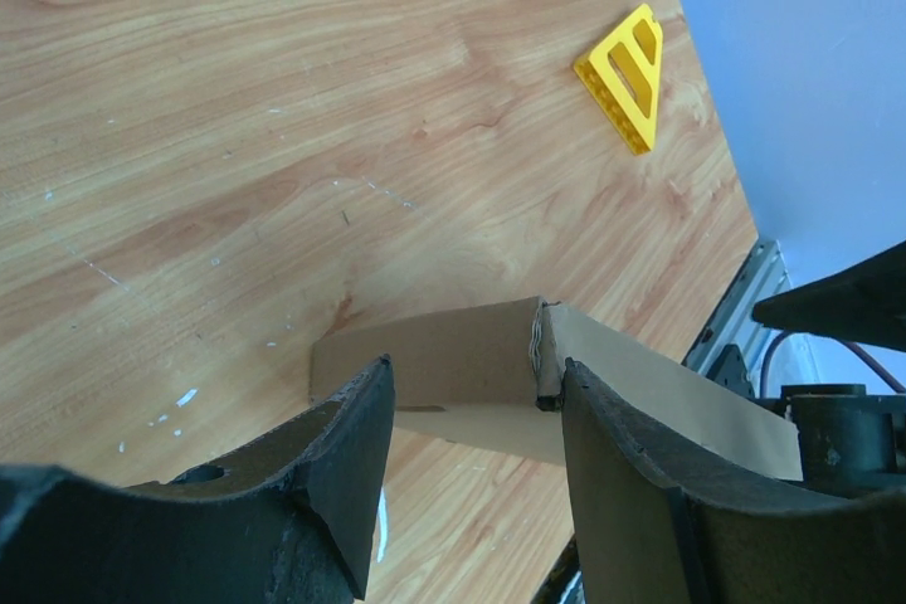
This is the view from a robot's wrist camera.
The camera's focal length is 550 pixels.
* **gripper advance to level with the paper box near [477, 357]:** 2 centimeters
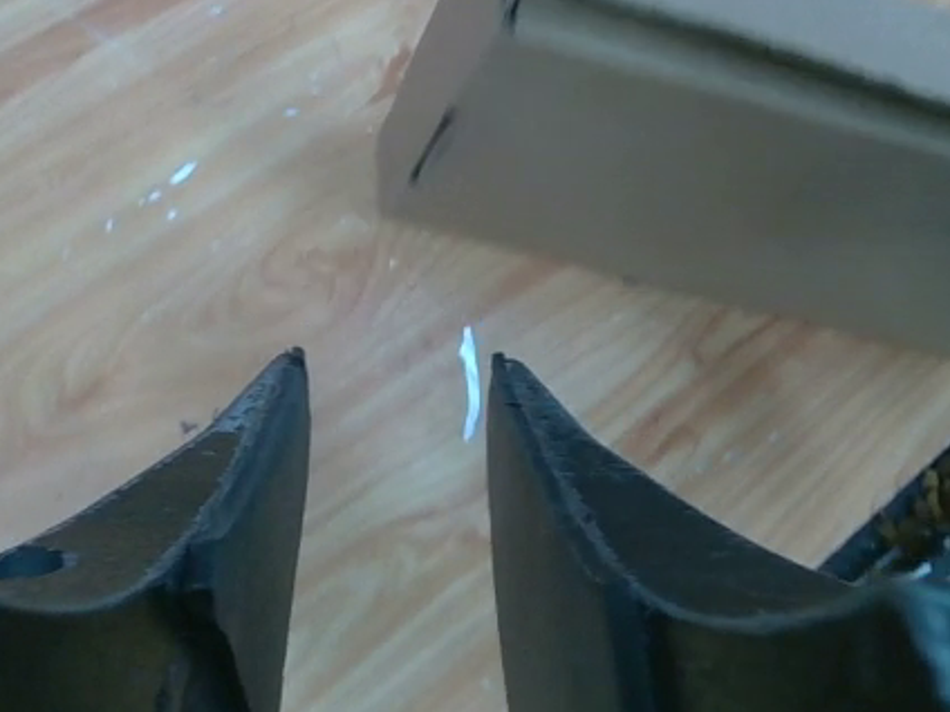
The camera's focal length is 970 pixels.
* **gripper advance to level with the thin cardboard near [695, 119]:** 6 centimeters
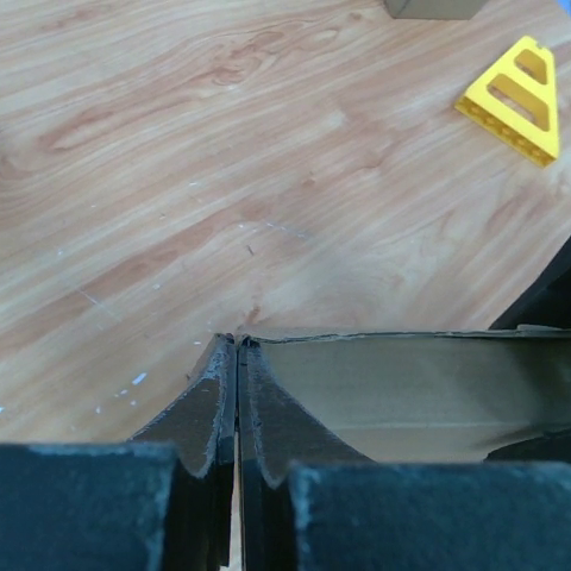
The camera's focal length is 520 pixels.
* **gripper advance to level with the yellow triangle:** 34 centimeters
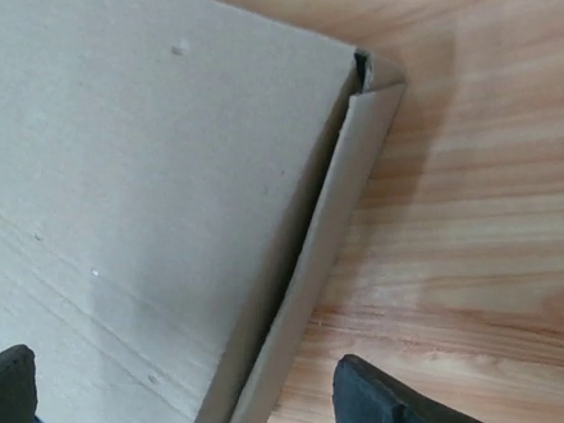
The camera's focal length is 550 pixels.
* **gripper advance to level with the paper box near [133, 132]:** 5 centimeters
